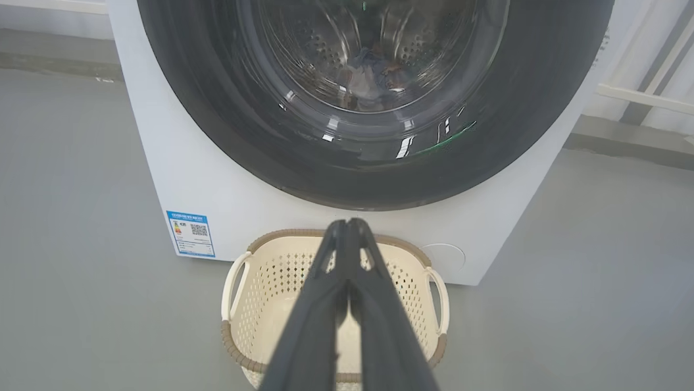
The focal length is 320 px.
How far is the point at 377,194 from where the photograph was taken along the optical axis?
1.420ft

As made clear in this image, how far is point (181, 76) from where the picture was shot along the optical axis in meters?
0.350

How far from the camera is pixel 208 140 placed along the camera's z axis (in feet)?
1.429

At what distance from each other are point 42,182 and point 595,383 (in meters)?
1.136

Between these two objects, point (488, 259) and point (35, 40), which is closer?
point (488, 259)

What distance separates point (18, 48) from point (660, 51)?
2.182m

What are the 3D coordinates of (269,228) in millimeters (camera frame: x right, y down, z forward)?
(-127, 55, 538)

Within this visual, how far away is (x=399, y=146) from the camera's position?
415mm

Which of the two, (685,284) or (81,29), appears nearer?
(685,284)

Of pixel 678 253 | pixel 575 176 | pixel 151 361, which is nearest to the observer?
pixel 151 361

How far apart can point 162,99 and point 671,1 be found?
1.579 m

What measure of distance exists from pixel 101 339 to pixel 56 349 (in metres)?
0.058

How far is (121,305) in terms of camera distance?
53.9 cm

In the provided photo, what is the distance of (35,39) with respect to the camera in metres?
0.973

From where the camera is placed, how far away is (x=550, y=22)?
292 millimetres

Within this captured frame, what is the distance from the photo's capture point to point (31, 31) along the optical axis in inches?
38.80

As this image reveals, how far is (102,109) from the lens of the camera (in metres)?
0.873

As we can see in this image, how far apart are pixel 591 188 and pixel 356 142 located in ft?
3.239

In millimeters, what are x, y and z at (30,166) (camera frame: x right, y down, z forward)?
(-720, -64, 719)

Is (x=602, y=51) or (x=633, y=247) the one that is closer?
(x=602, y=51)

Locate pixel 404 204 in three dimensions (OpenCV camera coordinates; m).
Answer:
(0.080, 0.013, 0.439)

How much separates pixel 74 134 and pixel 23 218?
25.3 cm

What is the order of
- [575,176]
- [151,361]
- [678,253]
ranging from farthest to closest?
1. [575,176]
2. [678,253]
3. [151,361]
